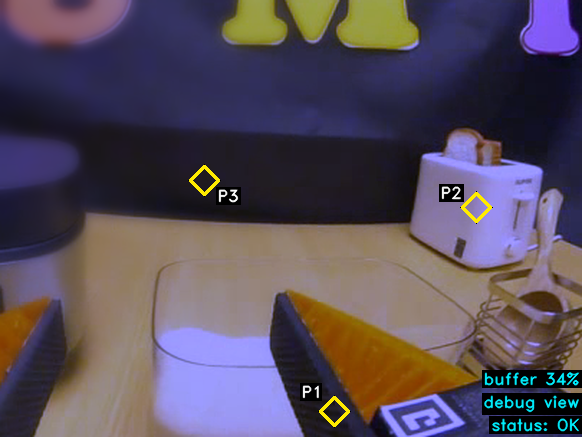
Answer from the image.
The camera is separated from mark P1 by 9.5 cm.
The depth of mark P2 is 57.5 cm.
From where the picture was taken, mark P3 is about 75.3 cm away.
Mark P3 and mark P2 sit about 43.6 cm from each other.
